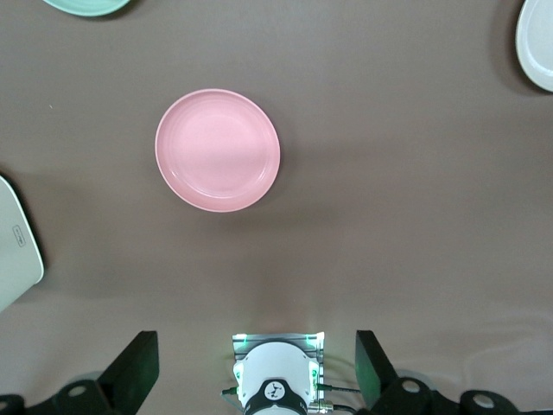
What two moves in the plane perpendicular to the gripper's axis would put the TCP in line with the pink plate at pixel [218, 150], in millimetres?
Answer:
91 mm left; 127 mm up.
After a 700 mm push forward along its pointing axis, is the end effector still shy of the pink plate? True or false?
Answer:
False.
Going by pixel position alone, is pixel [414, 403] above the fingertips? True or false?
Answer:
False.
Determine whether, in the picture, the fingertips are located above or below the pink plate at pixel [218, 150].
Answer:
Below.
